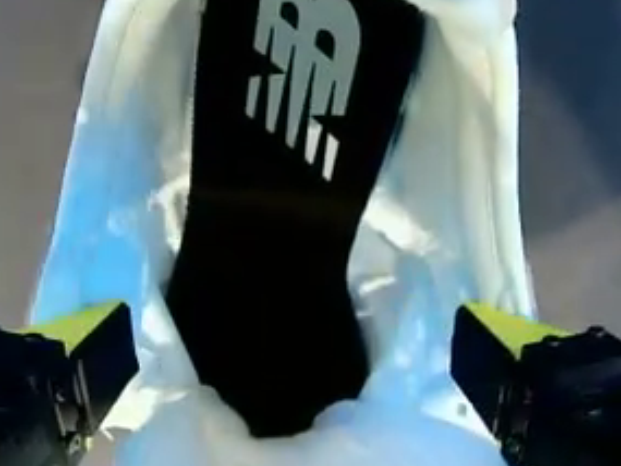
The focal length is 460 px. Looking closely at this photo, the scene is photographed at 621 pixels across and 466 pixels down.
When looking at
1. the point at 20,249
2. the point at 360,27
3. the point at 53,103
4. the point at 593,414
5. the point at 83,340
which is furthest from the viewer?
the point at 20,249

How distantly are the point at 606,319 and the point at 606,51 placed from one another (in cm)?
17.0

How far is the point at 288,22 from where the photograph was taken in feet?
0.364

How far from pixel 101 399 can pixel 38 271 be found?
16.2 cm

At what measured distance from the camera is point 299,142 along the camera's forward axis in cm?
13.0

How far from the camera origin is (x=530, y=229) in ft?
0.661

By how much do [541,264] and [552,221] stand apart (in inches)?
1.02

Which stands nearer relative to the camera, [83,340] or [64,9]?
[83,340]

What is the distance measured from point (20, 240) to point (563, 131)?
0.263 meters

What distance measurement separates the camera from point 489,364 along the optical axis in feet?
0.289

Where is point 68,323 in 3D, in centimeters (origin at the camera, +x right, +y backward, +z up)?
(-5.0, -8.7, -2.1)

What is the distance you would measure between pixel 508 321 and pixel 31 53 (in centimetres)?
18.9

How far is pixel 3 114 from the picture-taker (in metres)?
0.166

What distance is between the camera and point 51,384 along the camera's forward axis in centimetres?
6.9

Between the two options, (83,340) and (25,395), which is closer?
(25,395)

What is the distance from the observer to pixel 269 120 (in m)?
0.127

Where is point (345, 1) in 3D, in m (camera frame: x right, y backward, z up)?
(0.009, -0.106, 0.058)

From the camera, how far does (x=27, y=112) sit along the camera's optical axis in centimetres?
16.6

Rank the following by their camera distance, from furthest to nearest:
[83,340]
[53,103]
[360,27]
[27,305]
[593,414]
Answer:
[27,305], [53,103], [360,27], [83,340], [593,414]

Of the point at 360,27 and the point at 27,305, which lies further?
the point at 27,305

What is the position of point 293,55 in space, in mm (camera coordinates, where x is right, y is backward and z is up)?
(-5, -116, 47)

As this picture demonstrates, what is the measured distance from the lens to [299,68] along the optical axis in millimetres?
118

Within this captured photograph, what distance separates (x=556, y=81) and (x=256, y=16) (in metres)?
0.127
